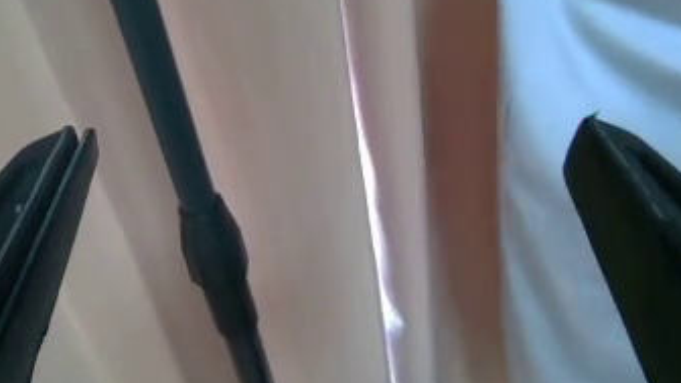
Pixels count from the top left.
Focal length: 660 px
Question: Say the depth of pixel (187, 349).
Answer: 61.5 centimetres

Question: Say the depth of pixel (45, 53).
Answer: 39.8 centimetres

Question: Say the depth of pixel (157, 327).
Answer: 57.1 centimetres

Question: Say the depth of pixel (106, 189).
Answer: 47.6 centimetres

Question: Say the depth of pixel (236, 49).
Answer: 45.0 centimetres

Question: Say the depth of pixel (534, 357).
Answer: 45.1 centimetres

